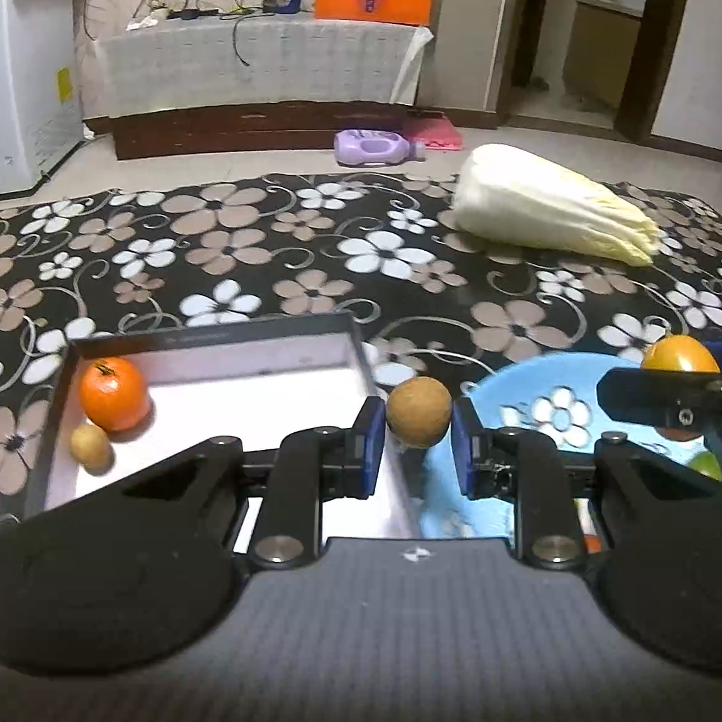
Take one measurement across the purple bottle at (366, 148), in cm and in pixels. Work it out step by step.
Actual size ≈ 28.4 cm
Edge pixels: (333, 148), (412, 148)
Size in pixels = 412 - 333 = 79 px
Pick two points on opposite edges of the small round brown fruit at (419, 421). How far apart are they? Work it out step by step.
Actual size ≈ 2.5 cm
Edge pixels: (419, 376), (419, 449)
Size in pixels = 449 - 376 = 73 px
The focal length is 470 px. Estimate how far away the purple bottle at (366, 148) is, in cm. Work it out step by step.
Distance = focal length · actual size / size in pixels = 470 · 28.4 / 79 = 169.0 cm
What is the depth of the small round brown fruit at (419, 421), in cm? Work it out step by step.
Distance = focal length · actual size / size in pixels = 470 · 2.5 / 73 = 16.1 cm
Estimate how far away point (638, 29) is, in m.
2.397
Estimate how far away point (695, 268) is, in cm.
45.7
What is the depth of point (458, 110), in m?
2.119
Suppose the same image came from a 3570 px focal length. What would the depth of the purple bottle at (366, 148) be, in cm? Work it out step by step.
Distance = focal length · actual size / size in pixels = 3570 · 28.4 / 79 = 1283.4 cm
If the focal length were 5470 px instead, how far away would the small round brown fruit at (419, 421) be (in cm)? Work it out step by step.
Distance = focal length · actual size / size in pixels = 5470 · 2.5 / 73 = 187.3 cm
